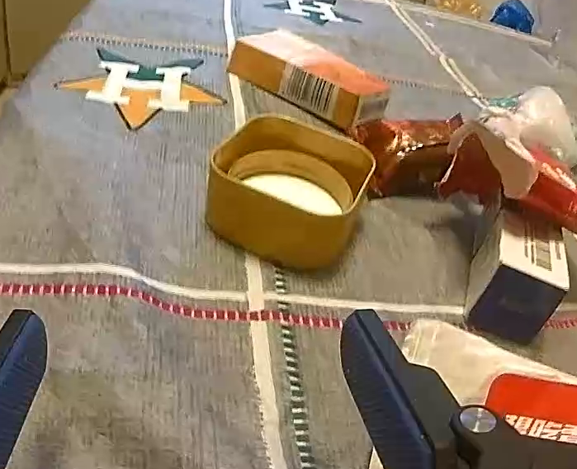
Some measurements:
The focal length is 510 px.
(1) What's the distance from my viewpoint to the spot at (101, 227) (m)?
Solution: About 0.197 m.
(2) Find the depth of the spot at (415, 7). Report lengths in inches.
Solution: Around 23.7 in.
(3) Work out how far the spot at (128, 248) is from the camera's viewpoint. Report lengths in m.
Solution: It's 0.192 m away.
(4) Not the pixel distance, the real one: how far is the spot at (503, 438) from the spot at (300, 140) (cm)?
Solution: About 18.9 cm apart.
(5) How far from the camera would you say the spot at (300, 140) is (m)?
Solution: It's roughly 0.245 m from the lens.
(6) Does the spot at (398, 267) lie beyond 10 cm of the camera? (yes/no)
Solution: Yes
